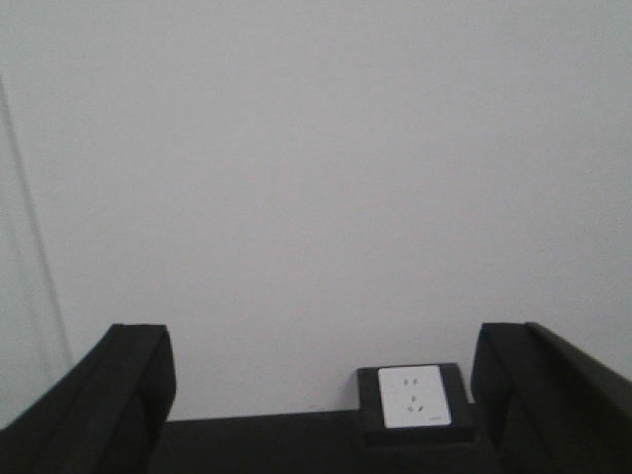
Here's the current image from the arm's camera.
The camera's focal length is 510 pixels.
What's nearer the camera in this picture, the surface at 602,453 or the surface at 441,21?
the surface at 602,453

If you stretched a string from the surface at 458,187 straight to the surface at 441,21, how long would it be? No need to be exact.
216 mm

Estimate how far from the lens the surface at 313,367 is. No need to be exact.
768 mm

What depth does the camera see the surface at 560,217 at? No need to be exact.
690 mm

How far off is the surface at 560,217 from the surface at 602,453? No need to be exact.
680 mm

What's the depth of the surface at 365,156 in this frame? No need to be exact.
684 mm

